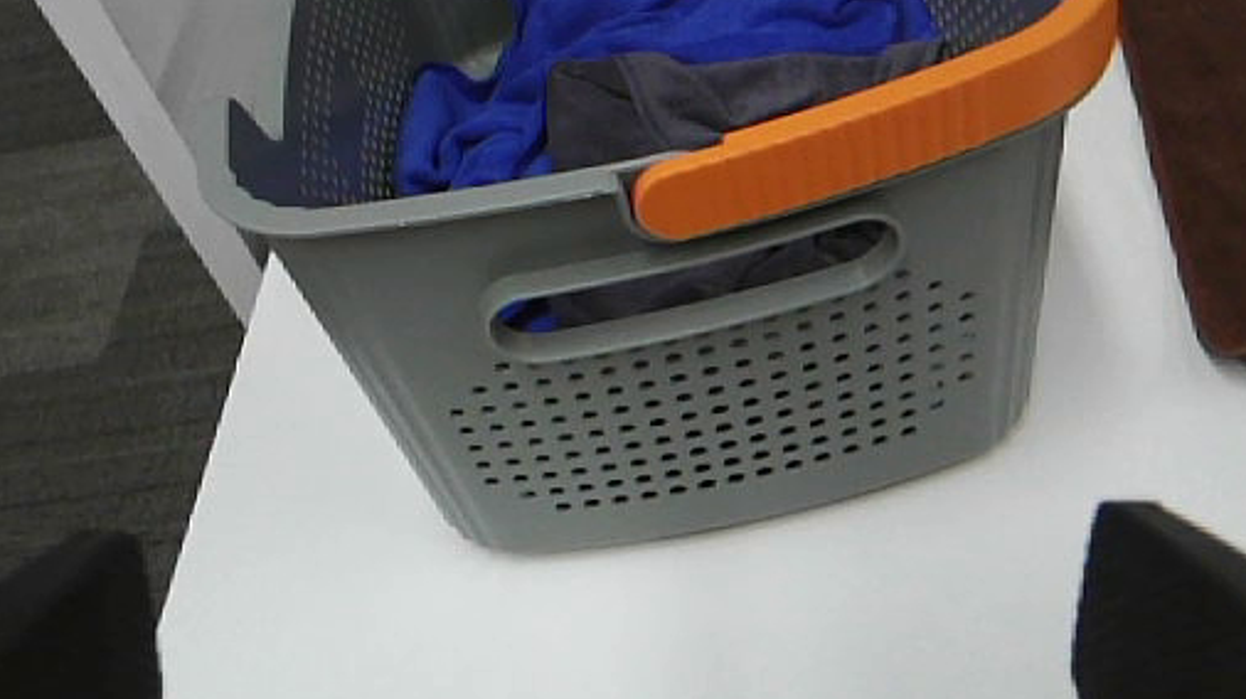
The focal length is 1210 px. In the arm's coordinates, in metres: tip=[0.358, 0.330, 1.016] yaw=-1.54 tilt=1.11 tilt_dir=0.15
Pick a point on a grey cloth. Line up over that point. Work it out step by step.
Grey cloth: at (722, 102)
Spot straight below the gripper: below the picture
Error right in the picture ~ 0.004 m
Error up in the picture ~ 0.351 m
Picture right, in the arm's axes = (cos(yaw), sin(yaw)) = (cos(-1.54), sin(-1.54)) = (0.031, -1.000)
Picture up, in the arm's axes = (-sin(yaw), cos(yaw)) = (1.000, 0.031)
Move = error right * picture right + error up * picture up = 0.004 * (0.031, -1.000) + 0.351 * (1.000, 0.031) = (0.351, 0.007) m
Goal = tip + move = (0.358, 0.330) + (0.351, 0.007) = (0.709, 0.337) m
Length of the move = sqrt(0.351**2 + 0.007**2) = 0.351 m
Lined up already (within 0.02 m)? 0.351 >= 0.02, so no
